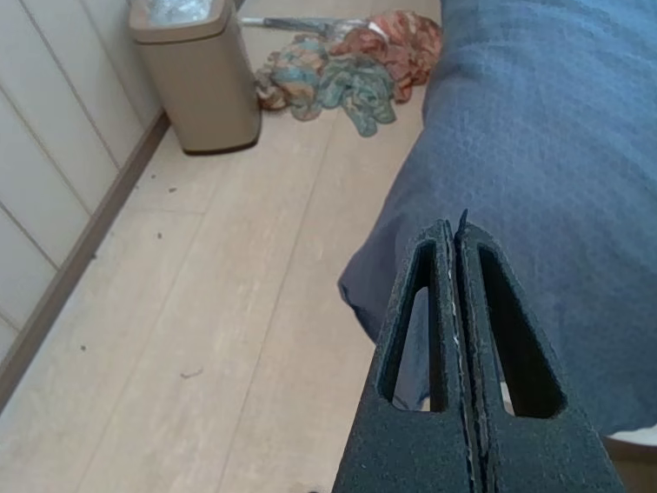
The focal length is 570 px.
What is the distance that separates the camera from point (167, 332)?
42.66 inches

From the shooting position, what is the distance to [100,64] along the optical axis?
1.18 m

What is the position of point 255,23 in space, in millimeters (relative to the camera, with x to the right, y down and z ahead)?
(-194, -605, 1579)

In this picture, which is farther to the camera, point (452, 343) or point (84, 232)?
point (84, 232)

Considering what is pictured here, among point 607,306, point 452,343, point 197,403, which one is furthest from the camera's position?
point 197,403

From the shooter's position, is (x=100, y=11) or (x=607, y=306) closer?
(x=607, y=306)

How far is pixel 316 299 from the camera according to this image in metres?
1.06

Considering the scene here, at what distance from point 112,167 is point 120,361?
428 millimetres

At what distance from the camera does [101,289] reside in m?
1.18

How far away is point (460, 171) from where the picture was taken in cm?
37.4

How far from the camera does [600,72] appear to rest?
0.37 meters

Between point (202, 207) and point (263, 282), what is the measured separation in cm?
25.1

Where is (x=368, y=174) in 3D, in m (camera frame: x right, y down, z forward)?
(0.089, -0.155, 1.219)

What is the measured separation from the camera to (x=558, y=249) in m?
0.34

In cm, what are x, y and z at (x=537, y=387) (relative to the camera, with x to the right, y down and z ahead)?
(3.4, 2.3, 8.9)

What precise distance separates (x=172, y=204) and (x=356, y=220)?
0.41m

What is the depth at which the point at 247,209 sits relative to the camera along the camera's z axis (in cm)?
122.2

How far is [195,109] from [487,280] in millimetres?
1197

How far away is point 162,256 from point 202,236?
87 mm

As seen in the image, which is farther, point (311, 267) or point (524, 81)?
point (311, 267)

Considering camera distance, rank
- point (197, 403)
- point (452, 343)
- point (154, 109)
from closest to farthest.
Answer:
1. point (452, 343)
2. point (197, 403)
3. point (154, 109)

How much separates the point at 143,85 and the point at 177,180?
220mm

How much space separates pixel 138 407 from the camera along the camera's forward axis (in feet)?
3.30
